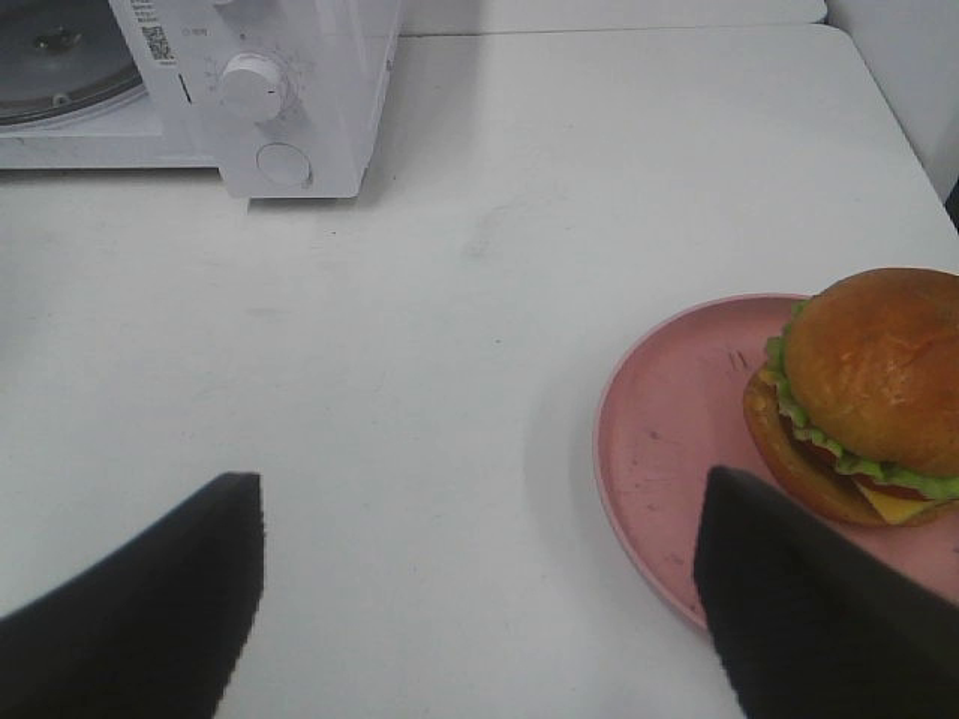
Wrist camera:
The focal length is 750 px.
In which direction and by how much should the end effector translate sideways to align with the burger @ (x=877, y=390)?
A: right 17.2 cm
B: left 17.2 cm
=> A
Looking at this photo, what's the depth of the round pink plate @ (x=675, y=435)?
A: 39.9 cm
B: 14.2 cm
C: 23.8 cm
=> A
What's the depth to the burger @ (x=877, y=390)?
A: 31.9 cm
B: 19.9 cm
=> A
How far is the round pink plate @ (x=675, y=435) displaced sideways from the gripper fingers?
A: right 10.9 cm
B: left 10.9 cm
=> A
